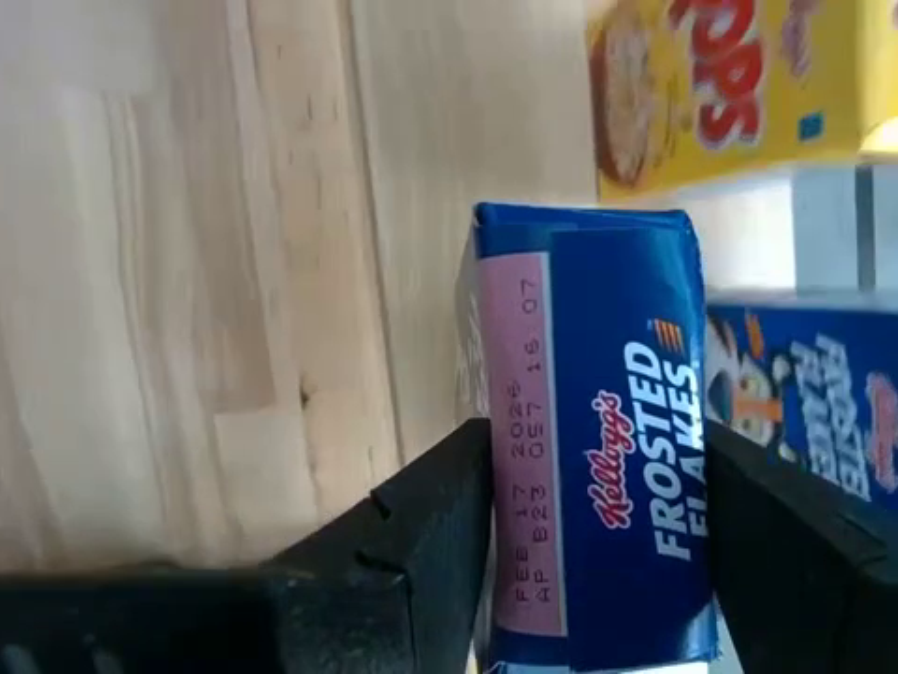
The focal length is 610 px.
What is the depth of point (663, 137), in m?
0.20
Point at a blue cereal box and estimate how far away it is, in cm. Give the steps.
Location: (592, 319)
Endpoints: (492, 440), (701, 432)
Size in the image = sqrt((701 - 492)^2 + (440 - 432)^2) = 209 px
Physical size: about 3.0 cm
Distance = focal length * physical size / size in the image = 610 * 3.0 / 209 = 8.8 cm
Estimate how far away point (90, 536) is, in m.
0.31
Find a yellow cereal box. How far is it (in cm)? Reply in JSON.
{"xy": [745, 85], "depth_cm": 16.8}
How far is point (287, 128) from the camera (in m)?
0.33
